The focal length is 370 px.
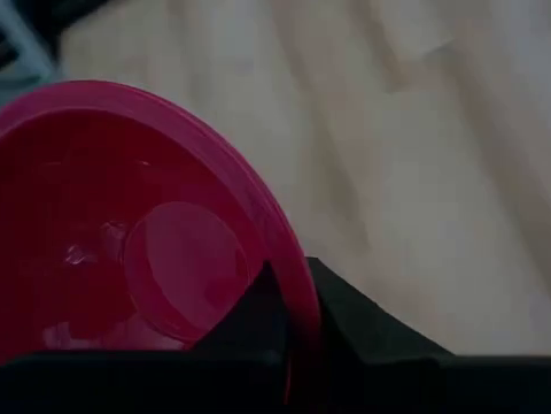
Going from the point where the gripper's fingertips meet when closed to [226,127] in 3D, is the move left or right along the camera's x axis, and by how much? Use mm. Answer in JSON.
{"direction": "left", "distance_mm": 58}

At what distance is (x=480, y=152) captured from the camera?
31.8cm

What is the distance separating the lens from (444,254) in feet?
1.011

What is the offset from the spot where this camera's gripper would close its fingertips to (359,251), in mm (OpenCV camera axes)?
(69, 19, 220)

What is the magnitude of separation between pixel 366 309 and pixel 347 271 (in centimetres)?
26.2

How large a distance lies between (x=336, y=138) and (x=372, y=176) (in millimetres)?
52

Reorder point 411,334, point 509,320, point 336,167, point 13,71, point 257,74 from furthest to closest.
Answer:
point 13,71 > point 257,74 > point 336,167 > point 509,320 > point 411,334

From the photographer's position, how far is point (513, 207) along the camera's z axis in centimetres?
30.1

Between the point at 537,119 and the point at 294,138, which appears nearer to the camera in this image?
the point at 537,119

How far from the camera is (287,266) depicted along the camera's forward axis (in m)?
0.081

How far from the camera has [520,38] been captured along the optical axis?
0.329m

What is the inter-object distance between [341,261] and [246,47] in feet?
0.862

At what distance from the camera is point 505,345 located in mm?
281

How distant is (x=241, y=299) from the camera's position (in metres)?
0.076

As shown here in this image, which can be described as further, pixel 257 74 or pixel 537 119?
pixel 257 74

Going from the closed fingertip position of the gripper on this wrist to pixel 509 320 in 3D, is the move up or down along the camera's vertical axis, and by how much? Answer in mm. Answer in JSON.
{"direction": "down", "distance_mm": 65}

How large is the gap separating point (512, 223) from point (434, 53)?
16.7 centimetres

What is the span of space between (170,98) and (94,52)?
16.8cm

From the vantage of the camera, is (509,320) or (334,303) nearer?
(334,303)

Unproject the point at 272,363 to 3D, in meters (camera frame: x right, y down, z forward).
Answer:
(0.000, 0.015, 0.035)

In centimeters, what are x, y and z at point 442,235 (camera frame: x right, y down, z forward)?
(13.6, 2.3, 31.2)

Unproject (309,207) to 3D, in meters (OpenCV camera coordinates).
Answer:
(0.031, 0.001, 0.353)

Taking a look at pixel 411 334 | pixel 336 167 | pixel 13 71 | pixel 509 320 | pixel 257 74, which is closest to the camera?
pixel 411 334

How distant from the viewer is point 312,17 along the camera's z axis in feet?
1.319

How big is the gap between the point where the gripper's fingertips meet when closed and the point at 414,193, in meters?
0.247

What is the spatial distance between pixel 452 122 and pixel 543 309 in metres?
0.162

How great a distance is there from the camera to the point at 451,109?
0.333 meters
